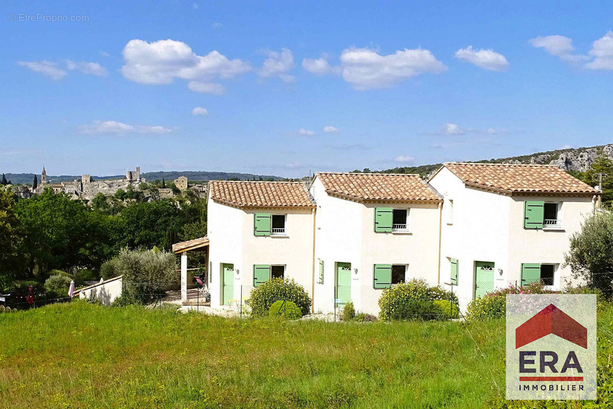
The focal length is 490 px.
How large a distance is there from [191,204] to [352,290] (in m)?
36.8

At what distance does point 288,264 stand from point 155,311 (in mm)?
5881

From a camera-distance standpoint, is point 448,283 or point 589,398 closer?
point 589,398

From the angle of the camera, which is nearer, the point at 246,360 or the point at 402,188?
the point at 246,360

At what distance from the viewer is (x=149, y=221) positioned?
1694 inches

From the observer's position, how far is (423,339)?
13.6m

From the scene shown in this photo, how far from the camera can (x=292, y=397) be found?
8.80 meters

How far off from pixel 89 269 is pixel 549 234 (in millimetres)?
34360

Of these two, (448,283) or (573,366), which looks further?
(448,283)

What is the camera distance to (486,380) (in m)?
8.68

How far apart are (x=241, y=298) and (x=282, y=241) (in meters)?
3.02

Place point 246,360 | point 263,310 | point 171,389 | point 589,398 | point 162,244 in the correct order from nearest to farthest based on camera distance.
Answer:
1. point 589,398
2. point 171,389
3. point 246,360
4. point 263,310
5. point 162,244

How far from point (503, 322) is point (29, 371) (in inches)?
502

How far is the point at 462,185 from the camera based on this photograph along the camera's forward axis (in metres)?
19.3

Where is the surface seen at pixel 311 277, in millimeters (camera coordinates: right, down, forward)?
(239, 3268, 21906)

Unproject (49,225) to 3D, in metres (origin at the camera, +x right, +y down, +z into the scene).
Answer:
(-19.57, 1.58, 37.47)

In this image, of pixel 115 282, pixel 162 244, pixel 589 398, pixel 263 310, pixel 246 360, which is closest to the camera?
pixel 589 398

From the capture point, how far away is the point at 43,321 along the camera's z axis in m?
17.9

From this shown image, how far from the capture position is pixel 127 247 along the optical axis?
3856cm

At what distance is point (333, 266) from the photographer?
20.5m

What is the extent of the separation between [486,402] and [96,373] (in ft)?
28.4

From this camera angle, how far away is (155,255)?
91.5 feet

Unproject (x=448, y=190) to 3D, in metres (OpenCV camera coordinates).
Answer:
(5.86, -0.58, 20.25)
